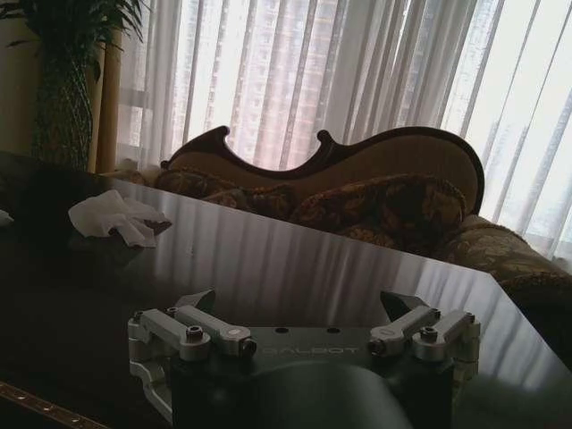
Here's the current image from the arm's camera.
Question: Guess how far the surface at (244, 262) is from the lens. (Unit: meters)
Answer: 0.427m

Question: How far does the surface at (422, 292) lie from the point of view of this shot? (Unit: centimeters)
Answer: 43.7cm

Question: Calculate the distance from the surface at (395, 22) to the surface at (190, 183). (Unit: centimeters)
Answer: 158.1cm

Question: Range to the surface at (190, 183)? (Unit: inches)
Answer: 66.9in

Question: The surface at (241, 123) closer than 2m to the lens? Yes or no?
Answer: no

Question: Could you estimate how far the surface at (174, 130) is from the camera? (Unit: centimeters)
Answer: 259.1cm

